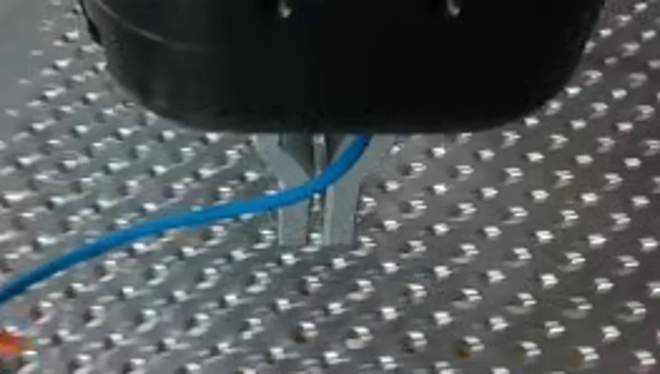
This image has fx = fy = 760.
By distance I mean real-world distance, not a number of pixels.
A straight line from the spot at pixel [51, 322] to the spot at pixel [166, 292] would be 0.05m long.
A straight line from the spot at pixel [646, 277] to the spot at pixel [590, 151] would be 0.06m long.
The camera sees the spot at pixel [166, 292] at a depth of 0.30m.
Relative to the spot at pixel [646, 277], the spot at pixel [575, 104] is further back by 0.05m.
